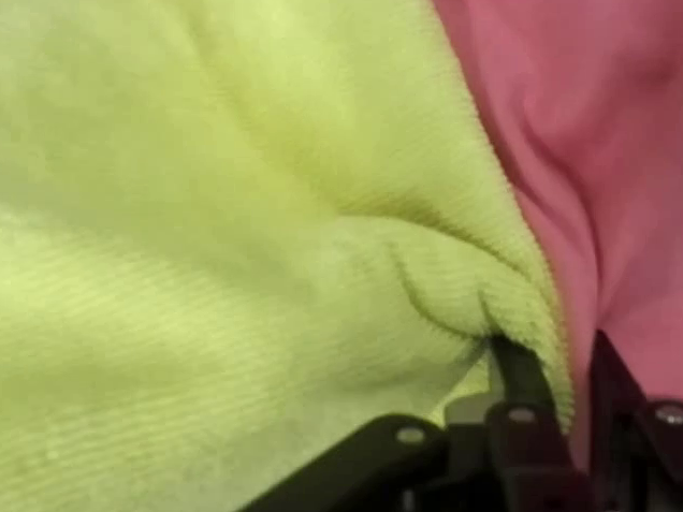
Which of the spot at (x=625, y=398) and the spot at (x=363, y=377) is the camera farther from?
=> The spot at (x=363, y=377)
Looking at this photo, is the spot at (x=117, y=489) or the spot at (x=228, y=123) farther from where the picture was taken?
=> The spot at (x=228, y=123)
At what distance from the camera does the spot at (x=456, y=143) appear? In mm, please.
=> Roughly 153mm
